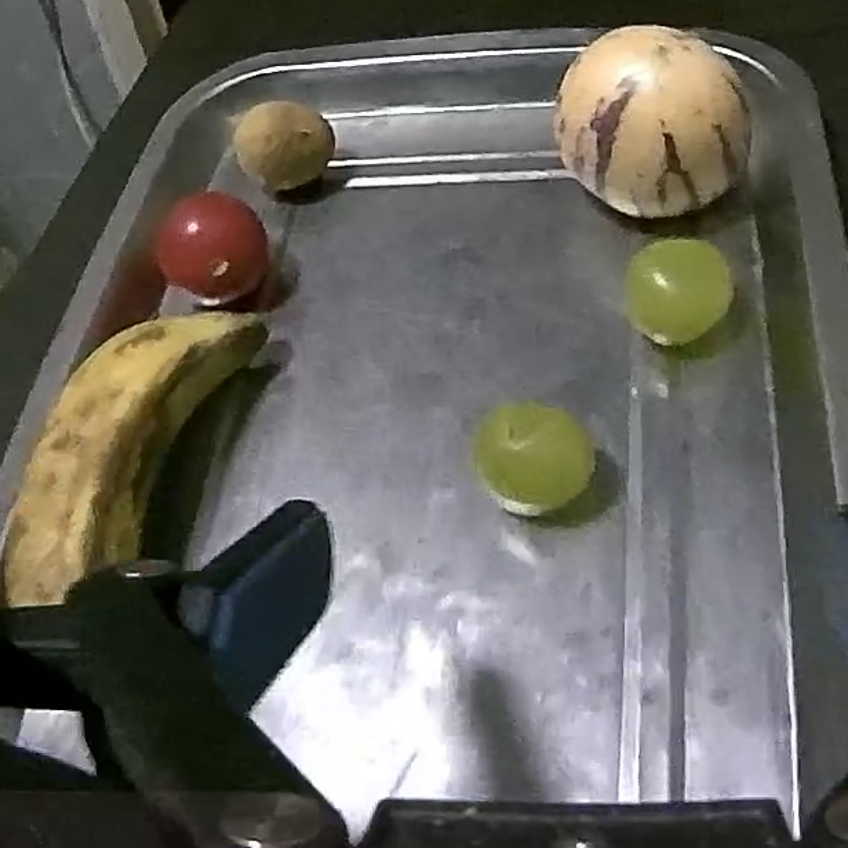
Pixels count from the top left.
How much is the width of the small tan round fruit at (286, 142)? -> about 2.9 cm
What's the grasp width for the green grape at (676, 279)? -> about 2.6 cm
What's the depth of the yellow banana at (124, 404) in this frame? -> about 21.5 cm
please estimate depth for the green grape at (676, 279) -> about 24.3 cm
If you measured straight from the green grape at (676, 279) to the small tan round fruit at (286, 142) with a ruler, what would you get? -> about 12.3 cm
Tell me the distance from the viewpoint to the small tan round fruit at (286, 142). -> about 28.9 cm
